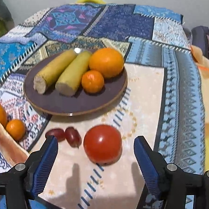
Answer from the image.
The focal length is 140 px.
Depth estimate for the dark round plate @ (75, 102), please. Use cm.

23.3 centimeters

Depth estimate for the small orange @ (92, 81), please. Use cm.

22.6 centimeters

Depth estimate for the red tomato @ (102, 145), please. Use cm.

15.7 centimeters

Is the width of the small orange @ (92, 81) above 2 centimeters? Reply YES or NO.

YES

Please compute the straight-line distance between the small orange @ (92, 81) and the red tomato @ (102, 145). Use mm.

108 millimeters

